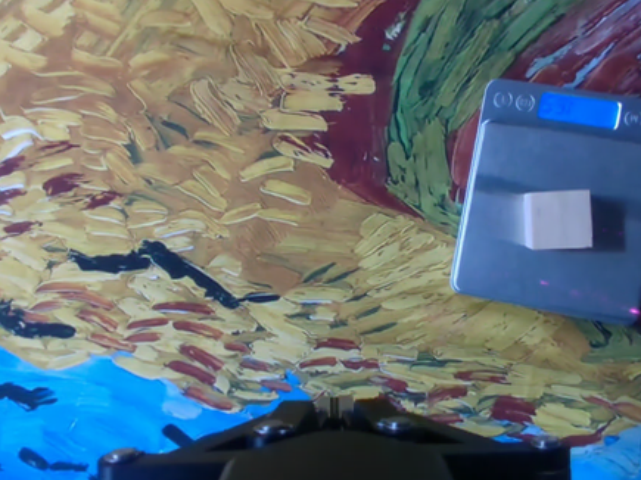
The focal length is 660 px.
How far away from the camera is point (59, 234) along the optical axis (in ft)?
1.446

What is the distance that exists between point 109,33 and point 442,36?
21.0 cm

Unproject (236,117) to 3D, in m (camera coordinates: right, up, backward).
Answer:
(-0.052, 0.077, -0.415)

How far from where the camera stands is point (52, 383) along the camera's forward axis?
17.58 inches

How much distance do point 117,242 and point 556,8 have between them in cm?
30.4

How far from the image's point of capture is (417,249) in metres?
0.399

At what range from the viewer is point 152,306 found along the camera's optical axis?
0.431 meters

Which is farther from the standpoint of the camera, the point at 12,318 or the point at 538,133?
the point at 12,318

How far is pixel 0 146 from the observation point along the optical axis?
44.5 cm

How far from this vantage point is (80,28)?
1.412 ft

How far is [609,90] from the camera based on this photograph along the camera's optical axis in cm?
37.5

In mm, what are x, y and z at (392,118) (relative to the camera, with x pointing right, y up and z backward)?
(43, 73, -396)

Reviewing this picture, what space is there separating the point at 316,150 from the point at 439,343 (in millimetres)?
139

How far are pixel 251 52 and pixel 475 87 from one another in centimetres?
13.8

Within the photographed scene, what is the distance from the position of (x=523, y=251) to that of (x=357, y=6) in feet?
0.577

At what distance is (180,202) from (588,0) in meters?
0.272

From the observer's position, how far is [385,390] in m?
0.405

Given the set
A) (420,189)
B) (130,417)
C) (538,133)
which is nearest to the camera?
(538,133)

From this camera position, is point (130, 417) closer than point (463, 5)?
No

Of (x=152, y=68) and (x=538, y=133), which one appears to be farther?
(x=152, y=68)

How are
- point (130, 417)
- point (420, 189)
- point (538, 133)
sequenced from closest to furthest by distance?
point (538, 133) → point (420, 189) → point (130, 417)

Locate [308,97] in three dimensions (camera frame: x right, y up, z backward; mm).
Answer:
(-7, 87, -406)

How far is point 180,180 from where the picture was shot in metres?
0.424
